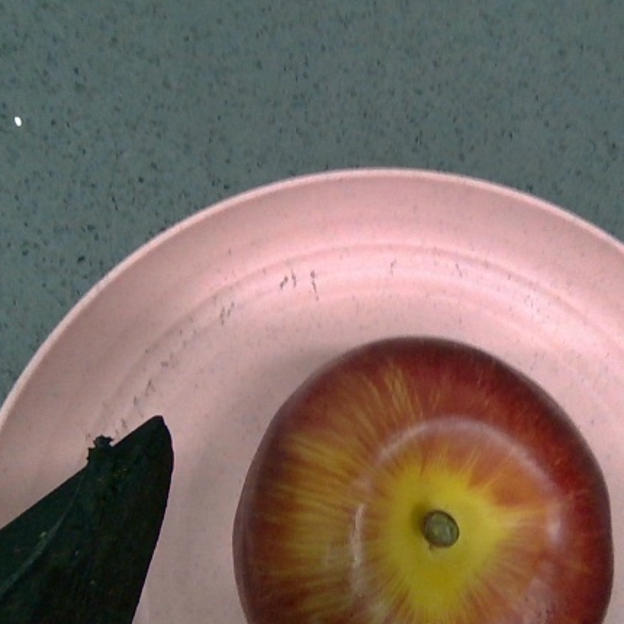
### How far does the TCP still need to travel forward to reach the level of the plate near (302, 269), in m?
About 0.092 metres.

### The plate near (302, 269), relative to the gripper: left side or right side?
Left.

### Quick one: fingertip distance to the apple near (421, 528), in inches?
About 0.6 inches.

